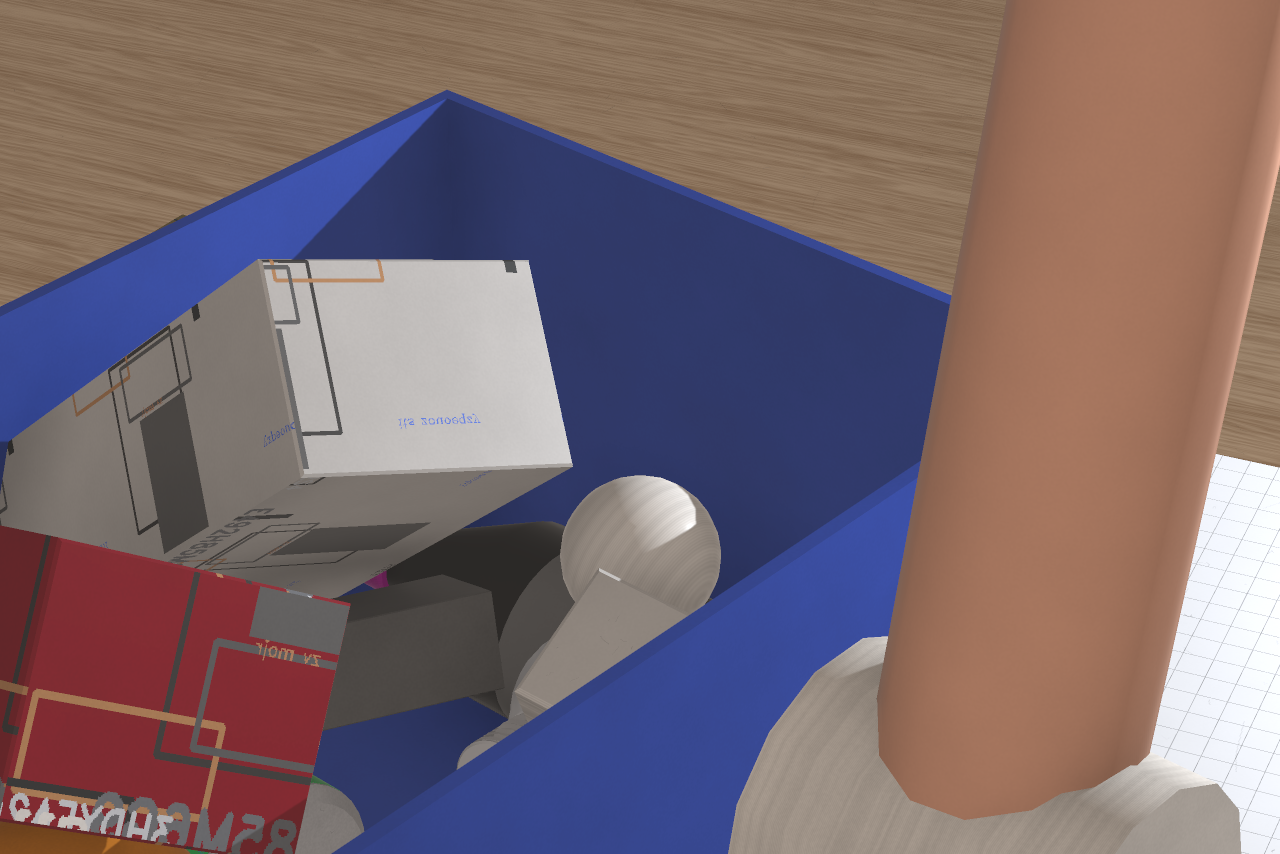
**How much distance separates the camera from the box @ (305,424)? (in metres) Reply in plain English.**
The box @ (305,424) lies at roughly 0.893 meters from the camera.

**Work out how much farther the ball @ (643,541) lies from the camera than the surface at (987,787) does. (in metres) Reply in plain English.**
The depth of the ball @ (643,541) minus the depth of the surface at (987,787) comes out to 0.200 meters.

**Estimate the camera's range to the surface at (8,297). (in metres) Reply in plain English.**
Along the camera's viewing axis, the surface at (8,297) is 2.615 meters out.

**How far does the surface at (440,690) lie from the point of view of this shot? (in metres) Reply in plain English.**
The surface at (440,690) sits 0.983 meters from the camera.

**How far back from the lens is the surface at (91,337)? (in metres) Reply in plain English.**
Along the camera's viewing axis, the surface at (91,337) is 1.031 meters out.

